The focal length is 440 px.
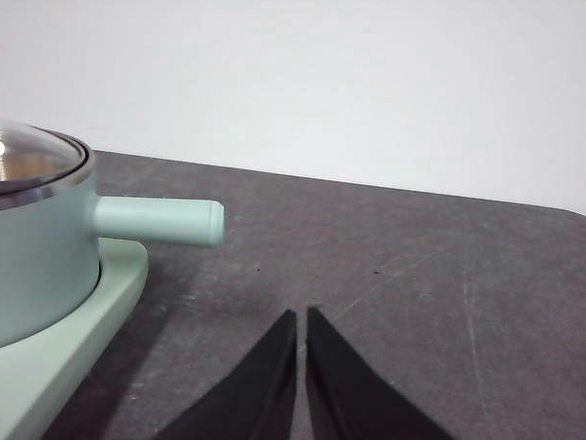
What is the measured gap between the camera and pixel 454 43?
25.46 inches

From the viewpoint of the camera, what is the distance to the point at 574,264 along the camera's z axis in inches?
21.42

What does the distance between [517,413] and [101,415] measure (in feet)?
0.918

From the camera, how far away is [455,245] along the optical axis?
1.827 ft

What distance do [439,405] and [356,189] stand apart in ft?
1.445

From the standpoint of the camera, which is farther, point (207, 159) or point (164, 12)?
point (207, 159)

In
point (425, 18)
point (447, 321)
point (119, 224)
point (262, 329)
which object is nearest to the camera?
point (119, 224)

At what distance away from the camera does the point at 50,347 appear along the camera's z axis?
245 millimetres

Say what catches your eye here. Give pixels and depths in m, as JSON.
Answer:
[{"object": "handle", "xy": [161, 221], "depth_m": 0.273}, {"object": "lid", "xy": [24, 163], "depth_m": 0.316}, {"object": "small steamer", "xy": [34, 258], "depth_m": 0.239}]

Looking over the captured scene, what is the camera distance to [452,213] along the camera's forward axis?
2.167 feet

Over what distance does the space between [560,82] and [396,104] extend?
0.241 metres

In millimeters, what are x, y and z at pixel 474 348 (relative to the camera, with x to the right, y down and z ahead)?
(154, 109, 372)

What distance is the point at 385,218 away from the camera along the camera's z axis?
0.610 m

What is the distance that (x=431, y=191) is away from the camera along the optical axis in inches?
29.12

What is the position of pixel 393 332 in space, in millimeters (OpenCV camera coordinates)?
(87, 97, 379)

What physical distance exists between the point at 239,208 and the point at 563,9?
0.536m

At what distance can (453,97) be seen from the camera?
677mm

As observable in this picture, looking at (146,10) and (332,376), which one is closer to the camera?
(332,376)
